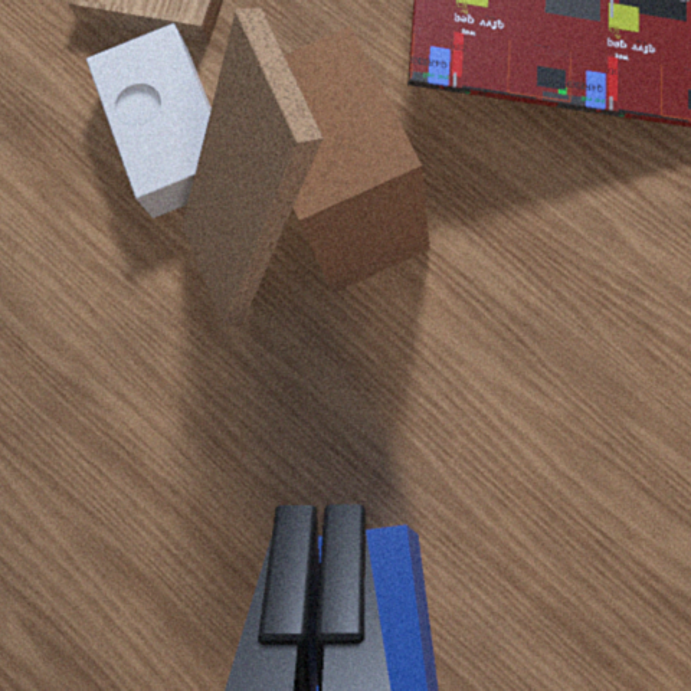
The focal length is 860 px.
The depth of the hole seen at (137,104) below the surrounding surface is 0.3 cm.
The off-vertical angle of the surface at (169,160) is 90°.
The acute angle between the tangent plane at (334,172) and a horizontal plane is 0°.
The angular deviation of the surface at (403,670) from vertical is 90°.
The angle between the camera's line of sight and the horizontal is 73°.
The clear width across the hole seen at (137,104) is 2.8 cm.
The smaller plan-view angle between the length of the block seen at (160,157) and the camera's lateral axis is 69°.
